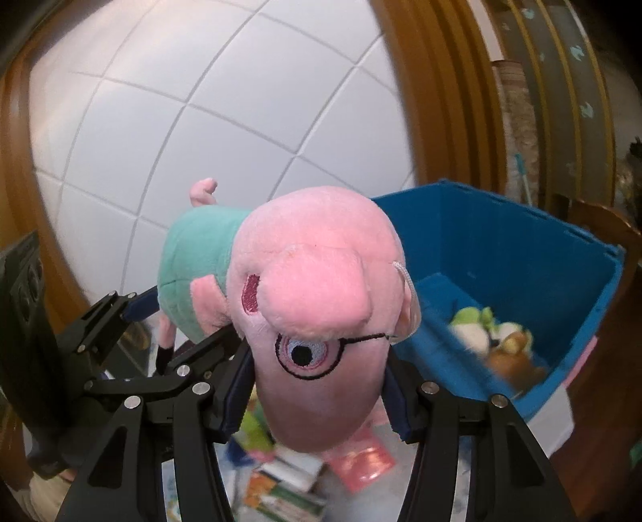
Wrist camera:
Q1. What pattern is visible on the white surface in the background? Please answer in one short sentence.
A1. The white surface has a grid pattern of lines that divides it into tile-like squares.

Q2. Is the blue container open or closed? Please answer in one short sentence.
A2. The blue container is open at the top.

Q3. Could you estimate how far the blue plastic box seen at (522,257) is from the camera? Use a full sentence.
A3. The blue plastic box seen at (522,257) appears at a camera distance of 0.41 meters.

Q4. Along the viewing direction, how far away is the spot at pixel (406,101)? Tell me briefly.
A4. The spot at pixel (406,101) sits 0.69 meters from the camera.

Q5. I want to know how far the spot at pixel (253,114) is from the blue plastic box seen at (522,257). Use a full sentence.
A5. The straight-line distance between the spot at pixel (253,114) and the blue plastic box seen at (522,257) is 0.85 meters.

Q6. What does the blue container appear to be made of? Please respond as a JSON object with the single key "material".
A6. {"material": "plastic"}

